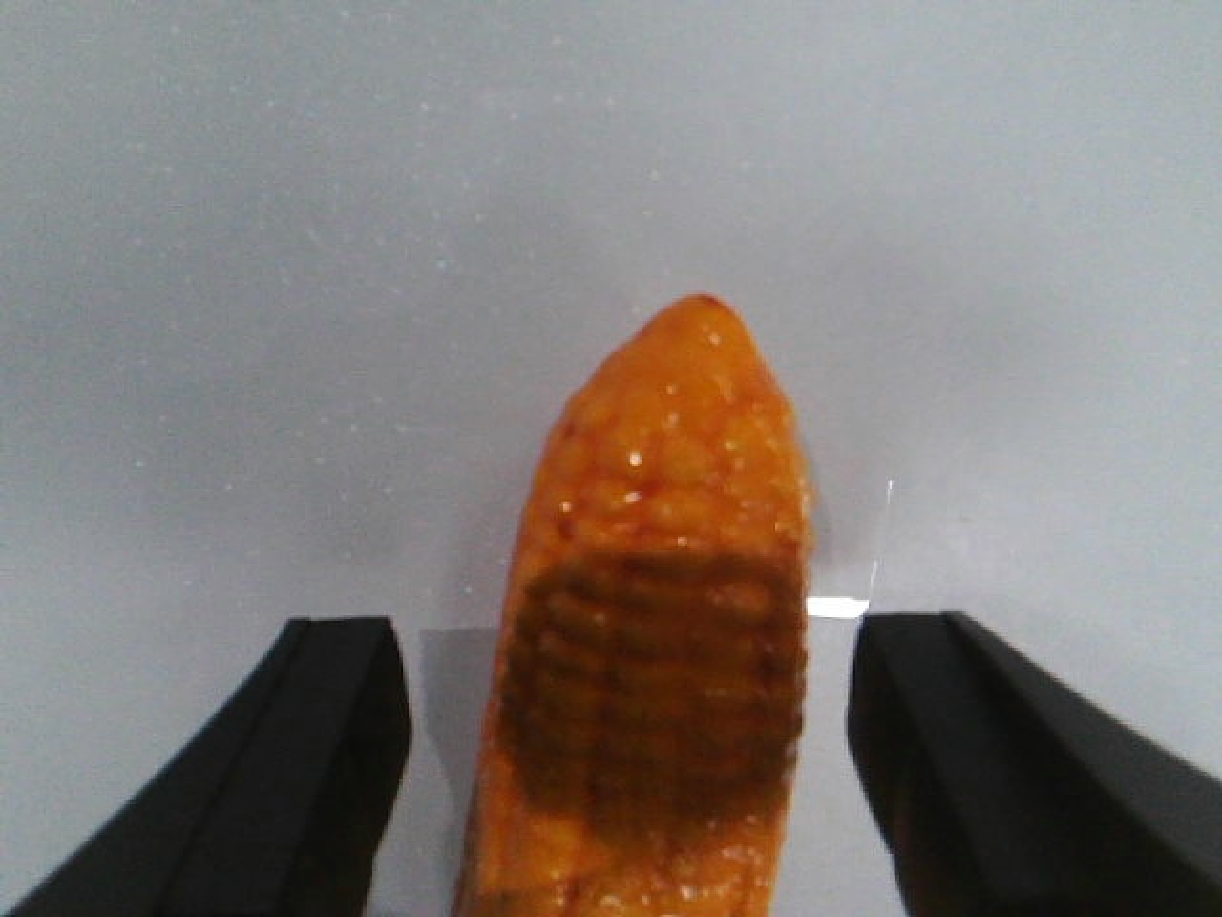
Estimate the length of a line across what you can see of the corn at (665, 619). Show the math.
Actual size: about 3.5 cm
Edges: (507, 594), (803, 642)
Size in pixels = sqrt((803 - 507)^2 + (642 - 594)^2) = 300 px
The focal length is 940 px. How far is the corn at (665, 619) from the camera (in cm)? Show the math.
Depth = focal length * actual size / size in pixels = 940 * 3.5 / 300 = 11.0 cm
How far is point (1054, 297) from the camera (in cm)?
13.1
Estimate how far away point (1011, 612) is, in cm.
14.4
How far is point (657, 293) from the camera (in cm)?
13.1
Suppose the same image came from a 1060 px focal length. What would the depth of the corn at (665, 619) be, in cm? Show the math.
Depth = focal length * actual size / size in pixels = 1060 * 3.5 / 300 = 12.4 cm
